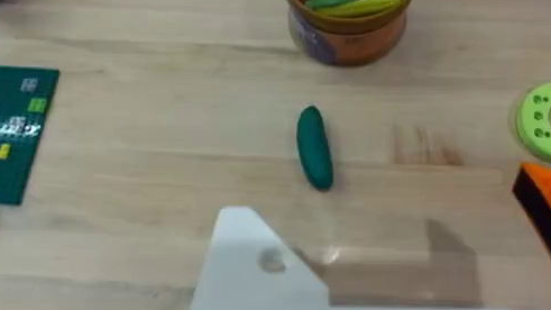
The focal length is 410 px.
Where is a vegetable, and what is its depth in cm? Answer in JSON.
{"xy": [314, 148], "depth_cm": 41.1}
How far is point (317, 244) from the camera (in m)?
0.416
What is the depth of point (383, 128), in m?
0.450
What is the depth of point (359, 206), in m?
0.426
